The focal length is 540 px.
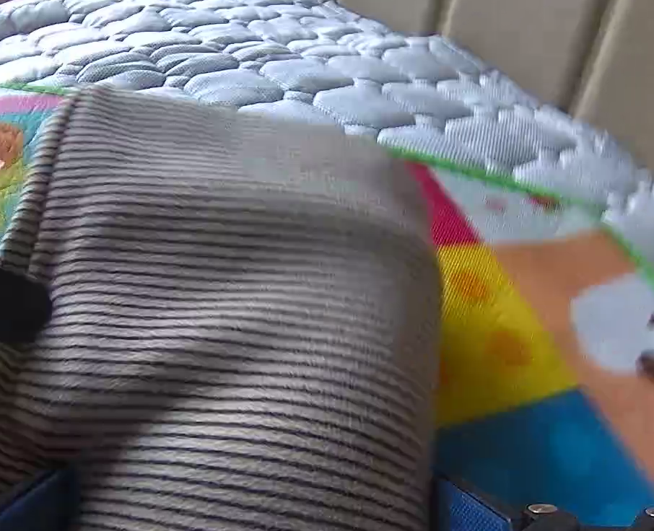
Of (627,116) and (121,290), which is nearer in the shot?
(121,290)

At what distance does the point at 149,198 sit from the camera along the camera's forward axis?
0.544ft

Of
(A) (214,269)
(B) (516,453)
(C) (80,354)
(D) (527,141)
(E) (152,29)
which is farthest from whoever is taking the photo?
(E) (152,29)

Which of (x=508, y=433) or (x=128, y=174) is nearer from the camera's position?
(x=128, y=174)

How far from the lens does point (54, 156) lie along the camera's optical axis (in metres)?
0.175

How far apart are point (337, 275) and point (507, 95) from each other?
17.32 inches

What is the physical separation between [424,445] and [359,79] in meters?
0.394

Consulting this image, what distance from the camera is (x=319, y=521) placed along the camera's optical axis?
10.7 cm

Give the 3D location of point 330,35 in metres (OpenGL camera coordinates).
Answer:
(0.011, 0.262, -0.575)

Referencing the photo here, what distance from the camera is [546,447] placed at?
7.85 inches

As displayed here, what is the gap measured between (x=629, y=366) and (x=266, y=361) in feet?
0.664

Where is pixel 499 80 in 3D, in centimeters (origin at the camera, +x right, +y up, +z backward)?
(19.0, 20.4, -54.4)

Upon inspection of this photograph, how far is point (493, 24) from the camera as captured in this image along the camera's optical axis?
1.794ft

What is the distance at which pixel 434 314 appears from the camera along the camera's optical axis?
0.176 m

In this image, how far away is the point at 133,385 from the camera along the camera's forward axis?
4.95 inches

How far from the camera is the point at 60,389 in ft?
0.409

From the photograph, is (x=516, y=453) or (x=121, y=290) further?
(x=516, y=453)

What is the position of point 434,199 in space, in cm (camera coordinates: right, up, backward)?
(6.5, 4.0, -31.8)

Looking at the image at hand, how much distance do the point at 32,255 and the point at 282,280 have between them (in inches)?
3.25

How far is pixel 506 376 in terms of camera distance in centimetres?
22.6

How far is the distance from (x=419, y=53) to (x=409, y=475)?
508 mm

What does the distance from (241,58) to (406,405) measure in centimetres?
41.9

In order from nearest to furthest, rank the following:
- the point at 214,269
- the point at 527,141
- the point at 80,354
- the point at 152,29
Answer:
the point at 80,354 → the point at 214,269 → the point at 527,141 → the point at 152,29
